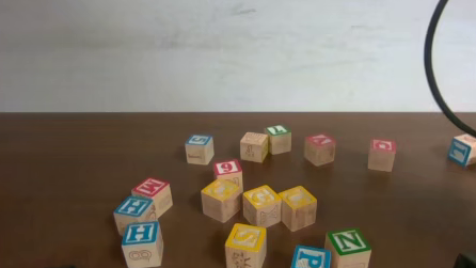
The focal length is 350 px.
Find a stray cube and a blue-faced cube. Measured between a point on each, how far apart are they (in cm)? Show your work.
Stray cube: pixel (311, 266), depth ≈ 27.8 cm
Blue-faced cube: pixel (142, 238), depth ≈ 30.6 cm
Offset across the image ≈ 14.6 cm
Depth offset = 30.6 - 27.8 = 2.8 cm
Straight-line distance = √(offset across the image² + depth offset²) = √(14.6² + 2.8²) = 14.9 cm
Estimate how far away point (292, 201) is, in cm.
35.1
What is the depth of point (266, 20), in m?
0.549
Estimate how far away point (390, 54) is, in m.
0.569
